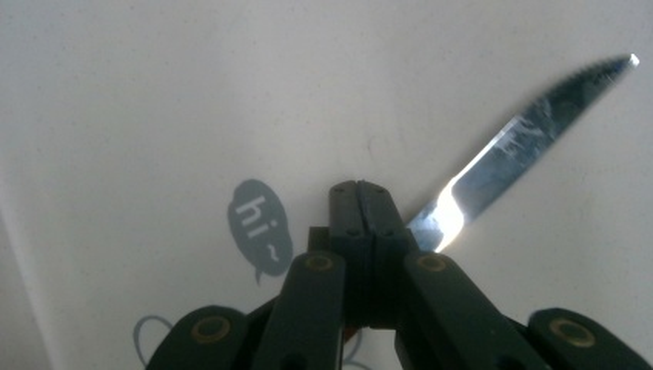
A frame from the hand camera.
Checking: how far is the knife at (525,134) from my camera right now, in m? Looks like 0.112 metres.
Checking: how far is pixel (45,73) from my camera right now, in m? Looks like 0.104 metres.
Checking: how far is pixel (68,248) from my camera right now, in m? Looks like 0.107 metres.
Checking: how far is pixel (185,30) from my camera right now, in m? Looks like 0.105 metres.
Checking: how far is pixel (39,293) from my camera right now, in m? Looks like 0.107 metres.
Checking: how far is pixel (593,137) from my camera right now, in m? Looks like 0.113 metres.
